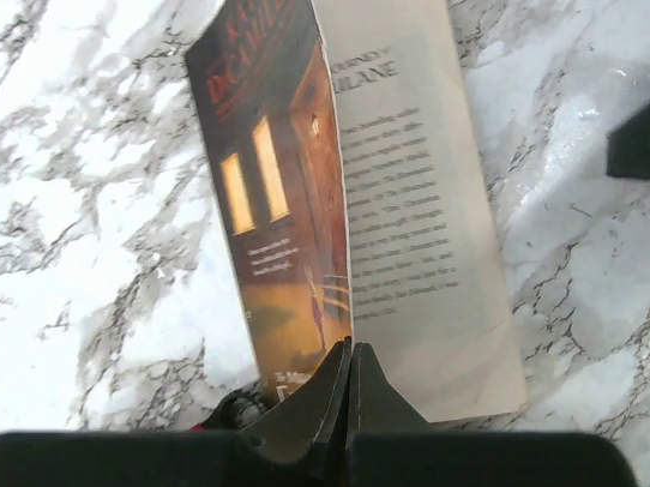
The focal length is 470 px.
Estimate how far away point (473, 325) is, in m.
0.216
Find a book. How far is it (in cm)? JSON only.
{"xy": [343, 155], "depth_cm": 21.4}
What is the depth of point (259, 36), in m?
0.219
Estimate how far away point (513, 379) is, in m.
0.221
